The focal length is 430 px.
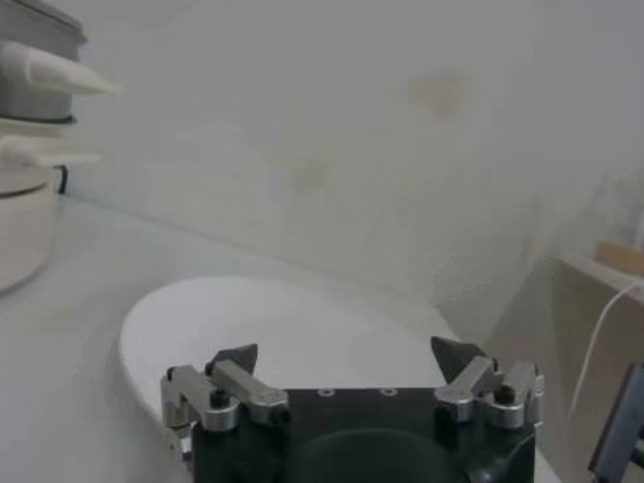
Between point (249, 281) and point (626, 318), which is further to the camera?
point (626, 318)

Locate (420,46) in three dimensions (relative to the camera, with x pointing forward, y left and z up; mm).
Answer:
(647, -147, 290)

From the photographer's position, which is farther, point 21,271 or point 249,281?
point 249,281

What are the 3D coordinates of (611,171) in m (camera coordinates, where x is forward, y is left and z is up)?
(0.706, -0.480, 0.116)

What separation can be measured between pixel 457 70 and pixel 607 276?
0.367m

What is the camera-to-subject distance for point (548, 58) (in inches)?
25.95

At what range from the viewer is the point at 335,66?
25.49 inches

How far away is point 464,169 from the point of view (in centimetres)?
69.2

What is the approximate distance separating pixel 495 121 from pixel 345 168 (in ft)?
0.809

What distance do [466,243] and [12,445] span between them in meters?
0.647

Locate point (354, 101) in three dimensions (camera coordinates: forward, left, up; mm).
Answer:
(660, -50, 212)

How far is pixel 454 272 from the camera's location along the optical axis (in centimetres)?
73.2

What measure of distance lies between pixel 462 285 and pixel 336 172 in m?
0.290

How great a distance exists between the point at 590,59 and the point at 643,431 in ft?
1.761

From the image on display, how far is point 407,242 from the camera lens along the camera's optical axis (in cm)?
71.6

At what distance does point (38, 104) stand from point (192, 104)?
1.127 ft

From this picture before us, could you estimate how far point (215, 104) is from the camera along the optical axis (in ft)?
2.138

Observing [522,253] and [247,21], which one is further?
[522,253]

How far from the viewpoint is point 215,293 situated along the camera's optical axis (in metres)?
0.453

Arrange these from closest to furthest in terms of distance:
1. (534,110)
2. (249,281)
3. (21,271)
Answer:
(21,271)
(249,281)
(534,110)

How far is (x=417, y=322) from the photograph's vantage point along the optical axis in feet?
2.066

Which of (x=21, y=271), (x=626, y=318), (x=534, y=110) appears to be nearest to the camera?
(x=21, y=271)

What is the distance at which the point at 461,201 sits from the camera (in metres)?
0.704
